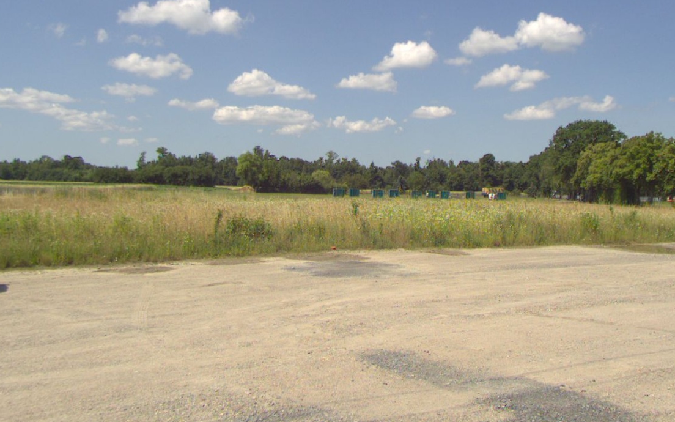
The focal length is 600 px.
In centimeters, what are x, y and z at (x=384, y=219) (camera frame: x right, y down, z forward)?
(149, 27, 1911)

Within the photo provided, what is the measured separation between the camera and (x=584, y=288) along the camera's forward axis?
1059 centimetres

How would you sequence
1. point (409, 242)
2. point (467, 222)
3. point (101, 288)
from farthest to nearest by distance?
point (467, 222)
point (409, 242)
point (101, 288)

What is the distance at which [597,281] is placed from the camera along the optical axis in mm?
11360

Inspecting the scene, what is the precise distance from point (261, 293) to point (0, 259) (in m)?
6.43

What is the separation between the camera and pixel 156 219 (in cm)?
1535

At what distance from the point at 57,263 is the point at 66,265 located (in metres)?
0.36

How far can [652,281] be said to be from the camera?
11.5 m

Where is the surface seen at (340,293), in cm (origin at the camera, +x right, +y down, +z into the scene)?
(5, 128, 975)

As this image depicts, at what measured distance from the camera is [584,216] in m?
23.3

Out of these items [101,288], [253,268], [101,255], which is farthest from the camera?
[101,255]

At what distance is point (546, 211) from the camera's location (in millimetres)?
26756

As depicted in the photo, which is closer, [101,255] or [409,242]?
[101,255]

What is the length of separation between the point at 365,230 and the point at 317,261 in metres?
4.69

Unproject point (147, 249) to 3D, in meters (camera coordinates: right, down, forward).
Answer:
(-4.51, 0.88, 14.32)

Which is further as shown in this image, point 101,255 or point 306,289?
point 101,255

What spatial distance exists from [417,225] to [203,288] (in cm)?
1104

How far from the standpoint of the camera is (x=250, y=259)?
45.7 feet

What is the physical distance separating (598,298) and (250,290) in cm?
558

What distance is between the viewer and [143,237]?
14.8 meters

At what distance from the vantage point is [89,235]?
1403 centimetres

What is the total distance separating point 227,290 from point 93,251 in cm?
538
